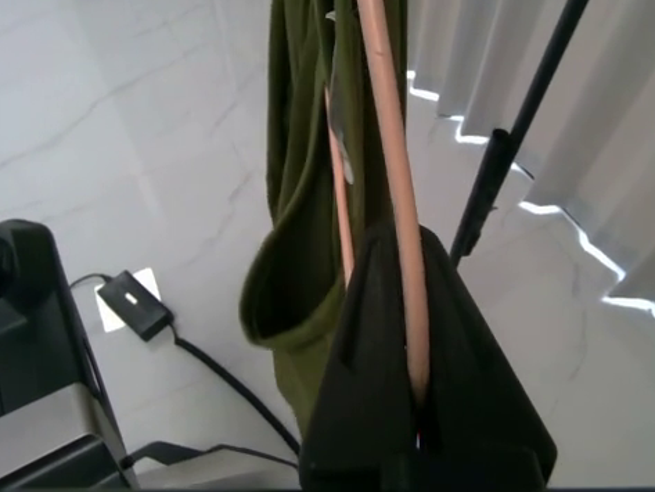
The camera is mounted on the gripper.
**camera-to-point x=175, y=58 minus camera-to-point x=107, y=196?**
The gap is 43 centimeters.

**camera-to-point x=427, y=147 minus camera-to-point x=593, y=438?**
The gap is 63 centimeters.

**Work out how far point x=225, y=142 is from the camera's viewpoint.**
167 centimeters.

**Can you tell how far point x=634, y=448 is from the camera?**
106 centimeters or so.

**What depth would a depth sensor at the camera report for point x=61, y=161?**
It's 159 centimeters away.

